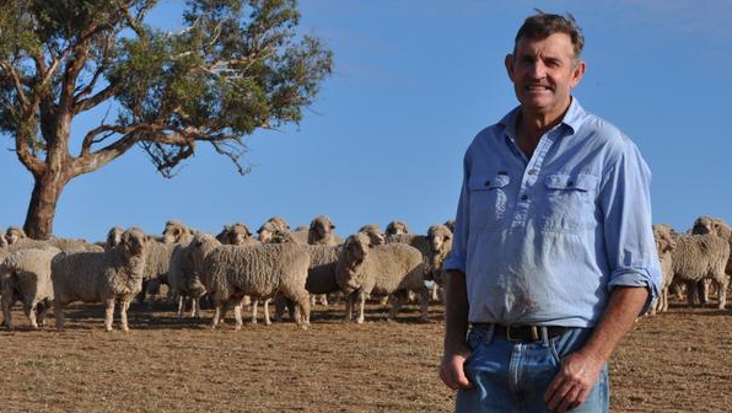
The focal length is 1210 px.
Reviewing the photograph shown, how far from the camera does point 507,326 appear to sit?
424 centimetres

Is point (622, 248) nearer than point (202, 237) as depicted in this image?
Yes

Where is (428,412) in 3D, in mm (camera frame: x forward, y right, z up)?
(11191, 571, -1894)

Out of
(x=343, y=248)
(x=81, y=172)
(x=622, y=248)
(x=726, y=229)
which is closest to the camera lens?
(x=622, y=248)

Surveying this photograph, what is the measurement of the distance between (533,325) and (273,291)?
1548 centimetres

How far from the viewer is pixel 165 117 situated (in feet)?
140

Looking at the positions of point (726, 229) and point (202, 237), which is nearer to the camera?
point (202, 237)

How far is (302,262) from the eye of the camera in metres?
19.7

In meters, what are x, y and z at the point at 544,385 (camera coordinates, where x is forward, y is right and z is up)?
(4.14, 0.61, -0.61)

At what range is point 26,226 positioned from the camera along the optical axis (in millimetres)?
40993

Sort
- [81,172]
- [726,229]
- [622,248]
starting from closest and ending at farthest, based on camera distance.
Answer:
1. [622,248]
2. [726,229]
3. [81,172]

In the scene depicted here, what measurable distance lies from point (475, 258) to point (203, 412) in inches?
289

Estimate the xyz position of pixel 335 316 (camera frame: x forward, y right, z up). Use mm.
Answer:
(22049, -547, -1996)

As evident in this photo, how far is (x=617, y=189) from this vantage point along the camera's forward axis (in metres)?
4.23

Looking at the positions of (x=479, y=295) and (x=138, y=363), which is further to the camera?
(x=138, y=363)

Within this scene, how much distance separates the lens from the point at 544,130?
174 inches

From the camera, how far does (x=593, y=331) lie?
415 centimetres

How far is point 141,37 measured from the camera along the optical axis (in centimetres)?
3986

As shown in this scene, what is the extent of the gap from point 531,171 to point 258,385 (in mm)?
9219

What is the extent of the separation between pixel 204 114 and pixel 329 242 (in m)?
16.9

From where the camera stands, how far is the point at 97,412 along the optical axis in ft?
36.8

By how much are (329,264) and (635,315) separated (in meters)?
17.3

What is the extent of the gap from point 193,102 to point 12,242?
13.8 m
